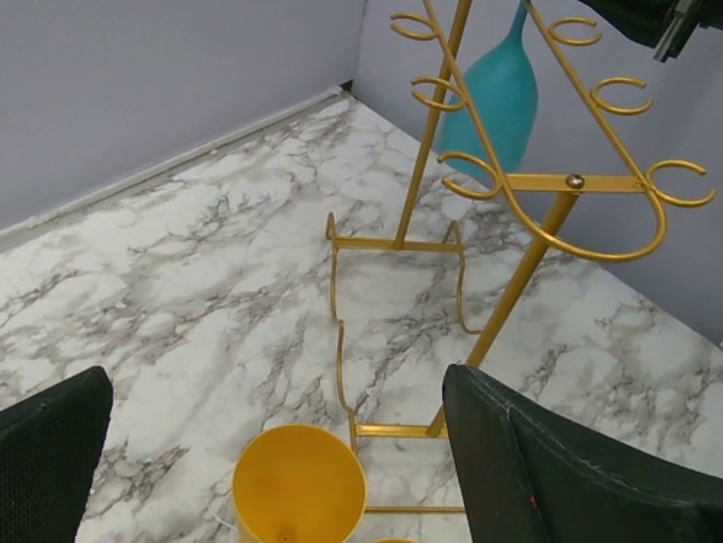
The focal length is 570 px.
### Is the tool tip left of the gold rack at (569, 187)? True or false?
true

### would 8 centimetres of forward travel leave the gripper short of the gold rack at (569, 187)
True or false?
true

